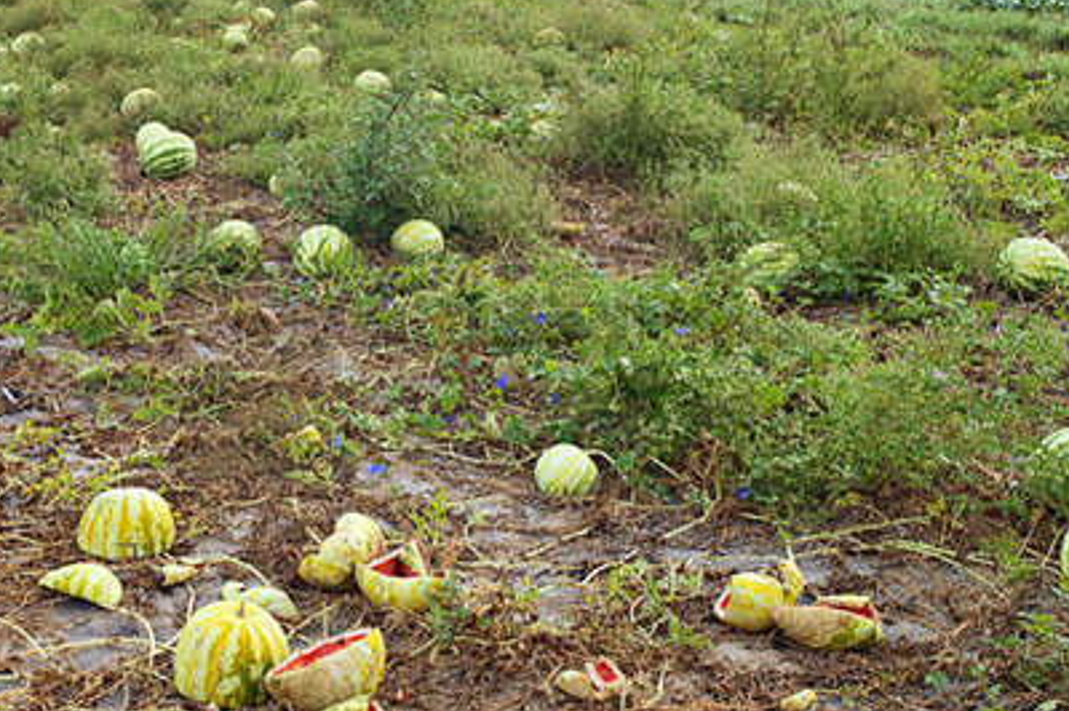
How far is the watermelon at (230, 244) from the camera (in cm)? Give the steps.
Endpoints: (206, 244), (261, 244)
Actual size: about 27.2 cm
Size in the image = 261 - 206 = 55 px
Focal length: about 1140 px
Depth = focal length * actual size / size in the image = 1140 * 27.2 / 55 = 563.8 cm
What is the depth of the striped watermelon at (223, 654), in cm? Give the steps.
Endpoints: (172, 652), (289, 652)
Actual size: about 28.6 cm
Size in the image = 289 - 172 = 117 px
Depth = focal length * actual size / size in the image = 1140 * 28.6 / 117 = 278.7 cm
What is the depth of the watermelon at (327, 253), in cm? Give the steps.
Endpoints: (293, 249), (353, 249)
Actual size: about 28.6 cm
Size in the image = 353 - 293 = 60 px
Depth = focal length * actual size / size in the image = 1140 * 28.6 / 60 = 543.4 cm
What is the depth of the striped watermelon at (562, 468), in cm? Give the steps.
Endpoints: (532, 472), (599, 472)
Actual size: about 22.4 cm
Size in the image = 599 - 532 = 67 px
Depth = focal length * actual size / size in the image = 1140 * 22.4 / 67 = 381.1 cm
